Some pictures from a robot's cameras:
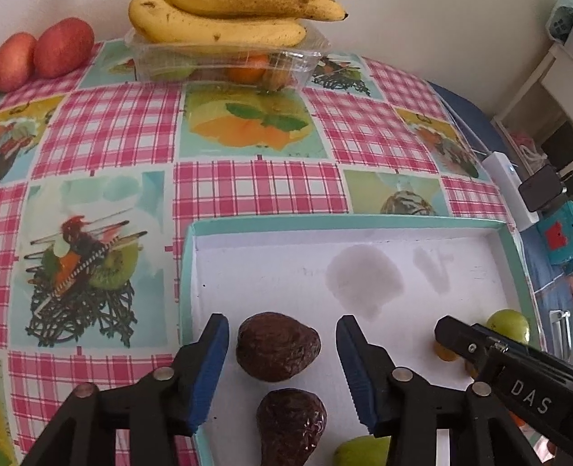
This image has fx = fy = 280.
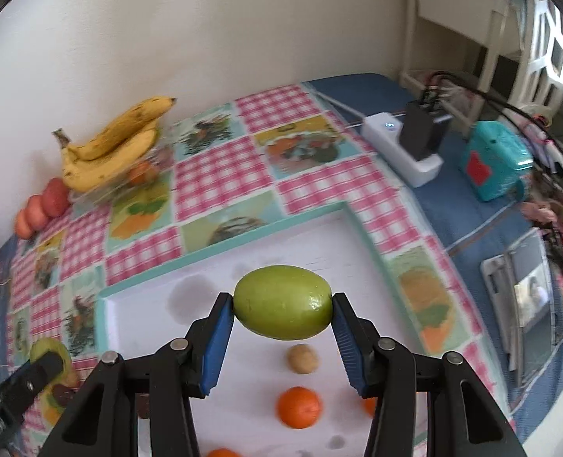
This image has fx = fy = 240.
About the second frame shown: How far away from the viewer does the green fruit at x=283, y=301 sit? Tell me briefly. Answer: The z-distance from the camera to the green fruit at x=283, y=301 is 10.1 cm.
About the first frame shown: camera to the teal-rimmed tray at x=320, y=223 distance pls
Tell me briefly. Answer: From the lens, the teal-rimmed tray at x=320, y=223 is about 16.0 cm away.
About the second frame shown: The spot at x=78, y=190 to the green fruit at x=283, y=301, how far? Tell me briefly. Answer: As the crow flies, the spot at x=78, y=190 to the green fruit at x=283, y=301 is 33.8 cm.
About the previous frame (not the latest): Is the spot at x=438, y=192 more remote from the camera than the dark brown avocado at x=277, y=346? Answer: Yes
